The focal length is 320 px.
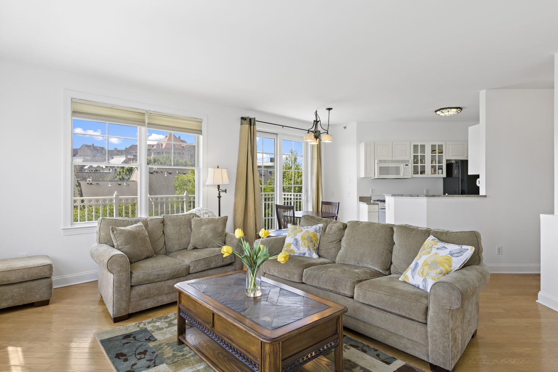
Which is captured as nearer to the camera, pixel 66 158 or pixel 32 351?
pixel 32 351

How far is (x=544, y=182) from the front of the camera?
4643 mm

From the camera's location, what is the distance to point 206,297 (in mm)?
2245

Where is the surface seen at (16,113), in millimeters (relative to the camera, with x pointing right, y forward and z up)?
(-2958, 3609, 813)

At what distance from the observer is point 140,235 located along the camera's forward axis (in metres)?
3.51

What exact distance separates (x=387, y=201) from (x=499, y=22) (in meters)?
3.15

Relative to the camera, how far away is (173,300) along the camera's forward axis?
133 inches

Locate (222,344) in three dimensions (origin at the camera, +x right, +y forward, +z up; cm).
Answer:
(-36, 206, -102)

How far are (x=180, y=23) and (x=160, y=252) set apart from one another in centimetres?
251

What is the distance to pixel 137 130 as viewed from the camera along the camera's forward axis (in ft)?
15.1

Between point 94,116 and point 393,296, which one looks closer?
point 393,296

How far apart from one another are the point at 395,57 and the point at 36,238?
4.55m

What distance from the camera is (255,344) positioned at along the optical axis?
179 centimetres

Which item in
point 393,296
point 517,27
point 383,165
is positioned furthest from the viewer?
point 383,165

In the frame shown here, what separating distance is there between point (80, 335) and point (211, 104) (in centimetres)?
381

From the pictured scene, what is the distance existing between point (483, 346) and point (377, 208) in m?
4.05

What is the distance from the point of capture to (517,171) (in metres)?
4.66

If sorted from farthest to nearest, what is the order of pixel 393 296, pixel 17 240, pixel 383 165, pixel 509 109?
1. pixel 383 165
2. pixel 509 109
3. pixel 17 240
4. pixel 393 296

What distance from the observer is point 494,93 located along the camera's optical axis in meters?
4.67

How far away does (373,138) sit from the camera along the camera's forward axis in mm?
6967

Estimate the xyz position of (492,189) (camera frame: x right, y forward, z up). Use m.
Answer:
(3.10, 4.69, -0.05)

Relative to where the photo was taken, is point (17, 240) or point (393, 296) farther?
point (17, 240)

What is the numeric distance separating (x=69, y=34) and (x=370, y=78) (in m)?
3.33
